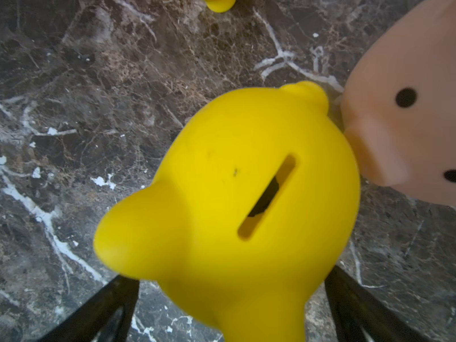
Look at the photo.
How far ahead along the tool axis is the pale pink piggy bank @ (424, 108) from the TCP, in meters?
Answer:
0.019 m
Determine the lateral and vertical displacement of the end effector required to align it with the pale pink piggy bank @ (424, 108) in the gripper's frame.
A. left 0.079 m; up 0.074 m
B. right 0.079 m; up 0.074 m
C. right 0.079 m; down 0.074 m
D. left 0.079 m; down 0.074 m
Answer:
B.
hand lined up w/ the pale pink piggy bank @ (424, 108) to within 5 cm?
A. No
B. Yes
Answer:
A.
